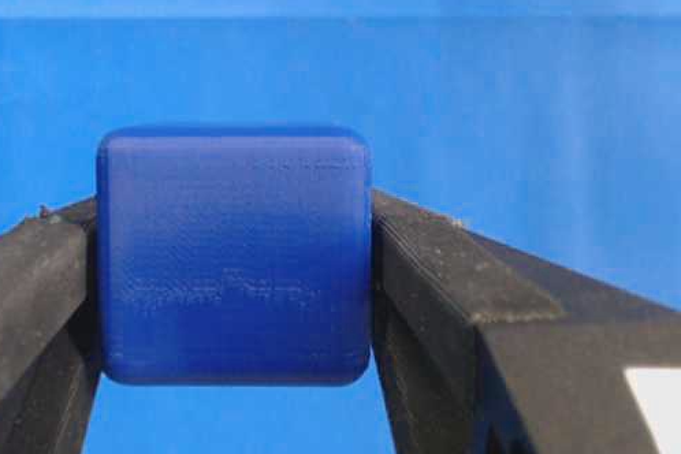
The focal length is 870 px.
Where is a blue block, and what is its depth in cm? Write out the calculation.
Position in the image: (235, 253)
Edge pixels: (97, 256), (369, 256)
Apparent span = 369 - 97 = 272 px
Physical span: about 3.8 cm
Distance from the camera = focal length * physical span / apparent span = 870 * 3.8 / 272 = 12.2 cm
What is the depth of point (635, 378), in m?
0.086
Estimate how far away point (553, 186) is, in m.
0.352
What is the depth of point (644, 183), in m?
0.351
